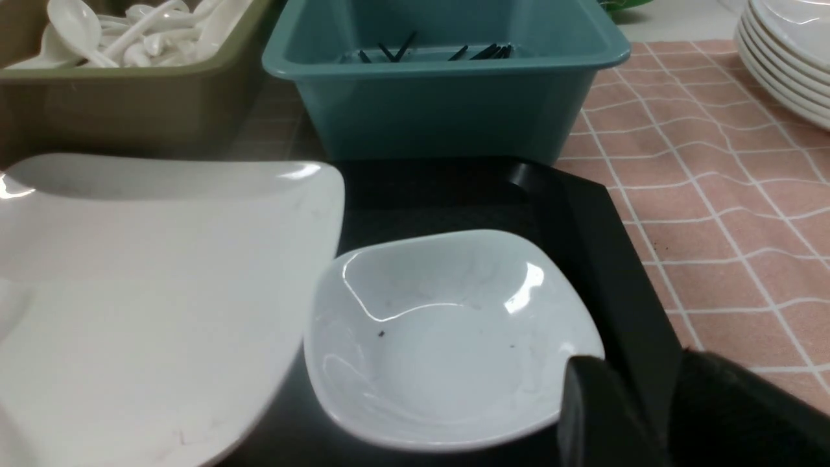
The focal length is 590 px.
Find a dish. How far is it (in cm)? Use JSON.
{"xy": [450, 326], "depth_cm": 30.9}
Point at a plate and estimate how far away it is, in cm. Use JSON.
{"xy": [168, 253], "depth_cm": 36.1}
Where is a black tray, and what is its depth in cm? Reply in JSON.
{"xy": [425, 196], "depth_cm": 40.6}
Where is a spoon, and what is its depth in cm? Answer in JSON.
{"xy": [82, 33], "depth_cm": 50.4}
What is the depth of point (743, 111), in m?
0.483
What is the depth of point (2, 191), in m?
0.383
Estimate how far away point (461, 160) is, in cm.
42.0
